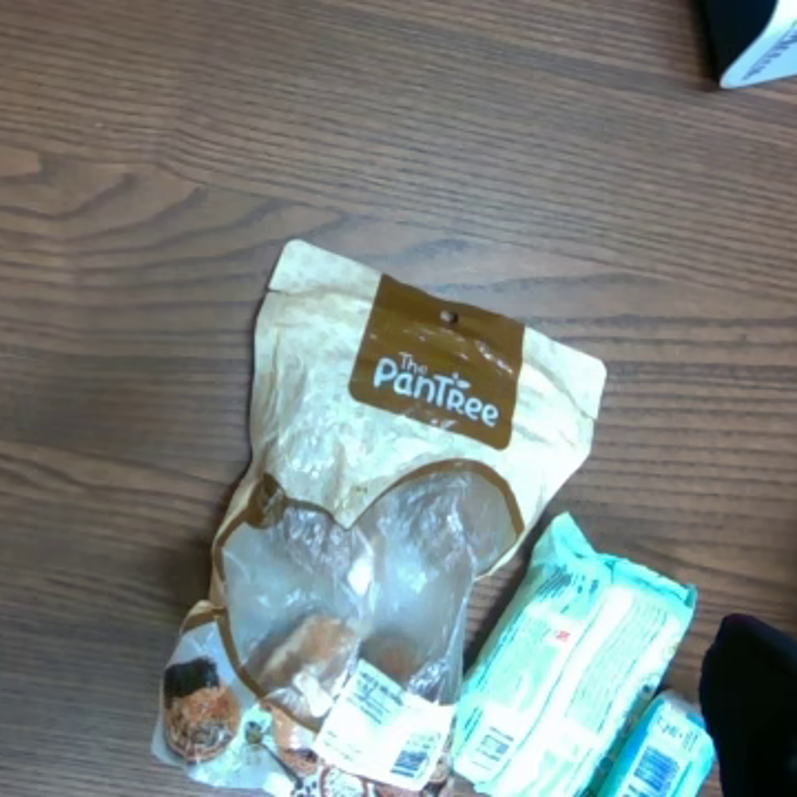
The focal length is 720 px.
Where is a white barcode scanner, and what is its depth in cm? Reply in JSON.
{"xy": [775, 36], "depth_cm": 28.7}
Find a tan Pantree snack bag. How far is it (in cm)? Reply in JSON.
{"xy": [426, 406], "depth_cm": 28.5}
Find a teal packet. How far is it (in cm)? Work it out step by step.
Location: (594, 623)
Opposite edges: (491, 635), (634, 710)
Size in pixels = sqrt((634 - 491)**2 + (710 - 635)**2) = 161 px
Real size ~ 6.9 cm
Distance from the camera = focal length * real size / size in pixels = 720 * 6.9 / 161 = 30.9 cm
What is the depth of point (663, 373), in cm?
33.0
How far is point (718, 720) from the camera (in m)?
0.090
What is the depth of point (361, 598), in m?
0.291
